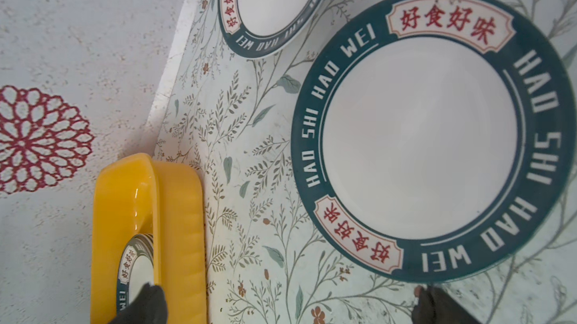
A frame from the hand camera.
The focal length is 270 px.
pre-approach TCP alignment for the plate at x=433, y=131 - Right by 0.096 m; up by 0.016 m.
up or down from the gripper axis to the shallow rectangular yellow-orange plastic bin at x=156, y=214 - Down.
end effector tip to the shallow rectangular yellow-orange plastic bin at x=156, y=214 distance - 0.248 m.
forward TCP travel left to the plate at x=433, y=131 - 0.107 m.
